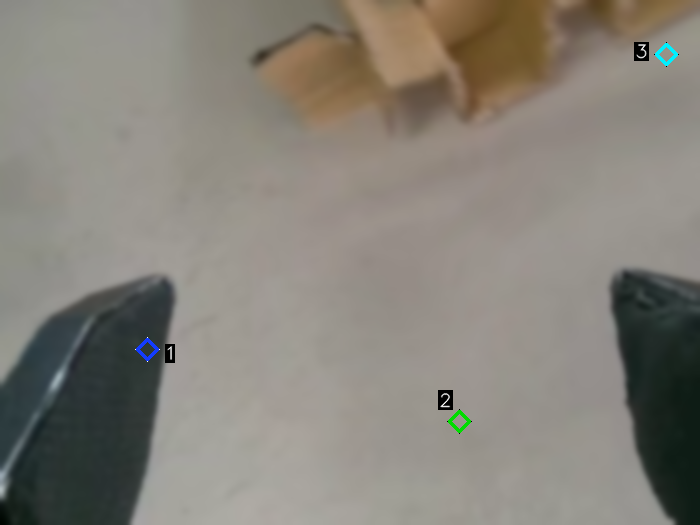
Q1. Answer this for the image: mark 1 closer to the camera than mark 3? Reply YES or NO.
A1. YES

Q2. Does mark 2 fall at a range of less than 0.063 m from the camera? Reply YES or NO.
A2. NO

